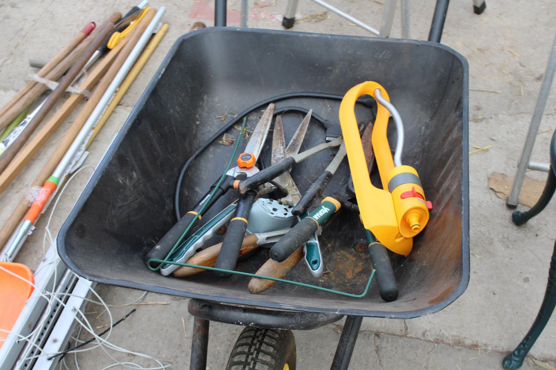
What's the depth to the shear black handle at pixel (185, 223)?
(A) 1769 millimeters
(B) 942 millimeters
(B) 942 millimeters
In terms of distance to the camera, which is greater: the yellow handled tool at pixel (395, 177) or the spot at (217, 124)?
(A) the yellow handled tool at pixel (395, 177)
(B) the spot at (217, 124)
(B) the spot at (217, 124)
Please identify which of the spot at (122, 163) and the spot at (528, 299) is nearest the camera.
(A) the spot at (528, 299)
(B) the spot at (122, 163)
(B) the spot at (122, 163)
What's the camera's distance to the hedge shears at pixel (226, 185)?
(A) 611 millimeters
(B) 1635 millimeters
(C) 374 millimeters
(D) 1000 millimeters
(D) 1000 millimeters
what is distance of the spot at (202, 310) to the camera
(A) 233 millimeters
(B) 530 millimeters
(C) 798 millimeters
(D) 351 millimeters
(C) 798 millimeters
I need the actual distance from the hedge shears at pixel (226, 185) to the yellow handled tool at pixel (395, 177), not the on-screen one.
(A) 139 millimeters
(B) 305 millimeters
(B) 305 millimeters
